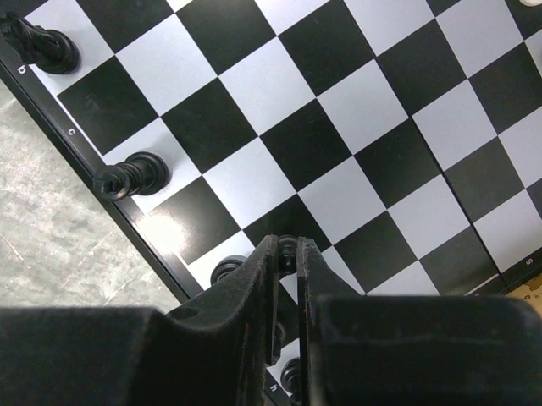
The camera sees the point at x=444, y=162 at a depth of 17.0 centimeters.
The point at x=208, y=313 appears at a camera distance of 7.8 centimeters.
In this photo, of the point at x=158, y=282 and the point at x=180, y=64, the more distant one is the point at x=158, y=282.
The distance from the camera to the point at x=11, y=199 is 19.3 centimeters.
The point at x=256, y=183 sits 17.3 centimeters from the camera.
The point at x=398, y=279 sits 18.2 centimeters from the camera.
